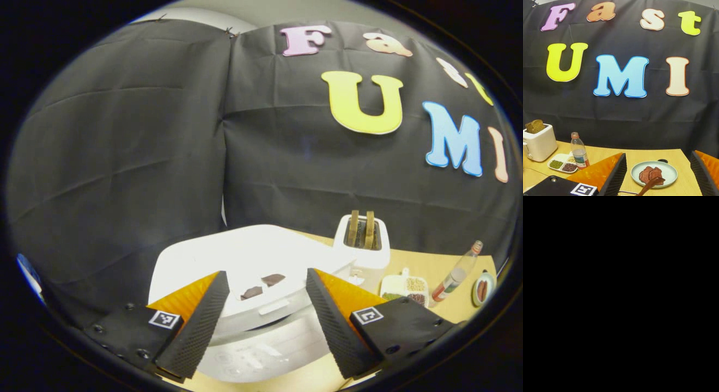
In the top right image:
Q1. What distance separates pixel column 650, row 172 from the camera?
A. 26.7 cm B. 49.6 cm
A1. B. 49.6 cm

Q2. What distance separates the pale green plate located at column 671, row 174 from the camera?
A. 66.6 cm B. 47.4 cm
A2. B. 47.4 cm

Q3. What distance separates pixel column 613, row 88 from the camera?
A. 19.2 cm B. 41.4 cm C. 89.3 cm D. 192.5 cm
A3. C. 89.3 cm

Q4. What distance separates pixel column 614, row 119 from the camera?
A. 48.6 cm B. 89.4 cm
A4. B. 89.4 cm

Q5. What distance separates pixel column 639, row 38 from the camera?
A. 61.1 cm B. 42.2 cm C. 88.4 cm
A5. C. 88.4 cm

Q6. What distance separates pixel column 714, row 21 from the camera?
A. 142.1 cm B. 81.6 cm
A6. B. 81.6 cm

